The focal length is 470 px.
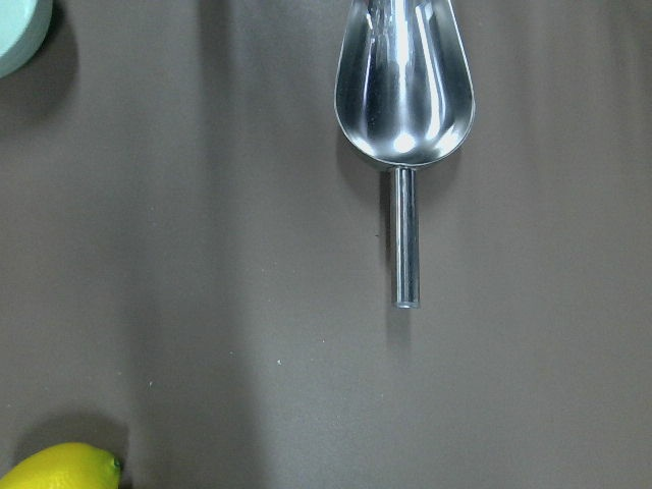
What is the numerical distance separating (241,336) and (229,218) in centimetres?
9.0

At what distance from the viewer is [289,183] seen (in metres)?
0.359

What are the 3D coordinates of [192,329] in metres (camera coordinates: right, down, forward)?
(-0.102, 0.065, 0.356)

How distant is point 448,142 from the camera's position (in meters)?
0.324

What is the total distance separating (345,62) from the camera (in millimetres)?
328

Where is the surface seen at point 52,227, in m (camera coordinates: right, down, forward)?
(-0.206, -0.012, 0.352)

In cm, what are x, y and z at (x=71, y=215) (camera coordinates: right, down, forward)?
(-19.1, -2.1, 35.3)

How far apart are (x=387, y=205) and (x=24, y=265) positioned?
0.907 feet

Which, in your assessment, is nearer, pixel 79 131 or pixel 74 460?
pixel 74 460

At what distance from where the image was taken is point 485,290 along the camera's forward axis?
0.365 metres

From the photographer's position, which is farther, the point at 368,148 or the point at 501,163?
the point at 501,163

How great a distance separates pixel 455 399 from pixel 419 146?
0.195 metres

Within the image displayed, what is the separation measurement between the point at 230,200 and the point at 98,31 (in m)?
0.161

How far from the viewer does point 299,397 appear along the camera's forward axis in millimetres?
359

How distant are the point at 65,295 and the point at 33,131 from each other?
125 mm

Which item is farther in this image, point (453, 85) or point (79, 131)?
point (79, 131)

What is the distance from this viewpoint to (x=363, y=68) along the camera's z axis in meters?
0.336

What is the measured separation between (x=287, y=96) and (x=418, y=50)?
0.101 m

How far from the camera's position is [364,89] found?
33.6cm

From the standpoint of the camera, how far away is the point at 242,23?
0.358 metres

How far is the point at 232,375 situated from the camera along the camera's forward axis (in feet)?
1.170
